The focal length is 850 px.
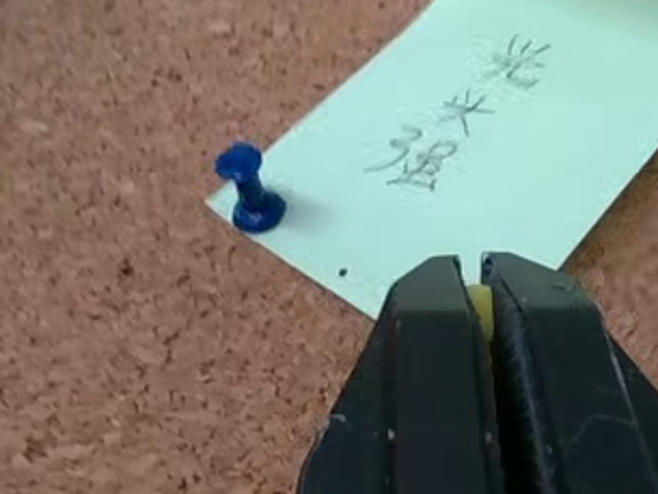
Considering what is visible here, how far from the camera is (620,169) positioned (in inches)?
4.90

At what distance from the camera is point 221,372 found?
0.12m

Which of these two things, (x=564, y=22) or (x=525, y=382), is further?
(x=564, y=22)

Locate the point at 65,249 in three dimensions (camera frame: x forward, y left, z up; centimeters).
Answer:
(13.0, 3.9, 0.0)

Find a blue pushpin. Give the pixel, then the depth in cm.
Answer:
(247, 188), 12.3 cm

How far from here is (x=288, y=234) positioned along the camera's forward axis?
0.13 m

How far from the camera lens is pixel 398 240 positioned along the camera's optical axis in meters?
0.12

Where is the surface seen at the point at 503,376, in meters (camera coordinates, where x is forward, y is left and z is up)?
(0.082, -0.017, -0.013)

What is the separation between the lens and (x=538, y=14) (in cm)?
14.6

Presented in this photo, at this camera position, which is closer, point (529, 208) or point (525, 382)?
point (525, 382)

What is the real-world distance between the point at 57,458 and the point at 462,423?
0.212 feet

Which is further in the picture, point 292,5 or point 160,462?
point 292,5

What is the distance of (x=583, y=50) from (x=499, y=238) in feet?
0.14

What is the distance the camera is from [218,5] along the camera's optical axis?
0.16 metres

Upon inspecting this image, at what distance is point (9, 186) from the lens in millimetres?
138

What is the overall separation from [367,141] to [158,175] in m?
0.03

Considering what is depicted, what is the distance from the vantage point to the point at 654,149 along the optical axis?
126 millimetres

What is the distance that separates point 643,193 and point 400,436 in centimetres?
7.3
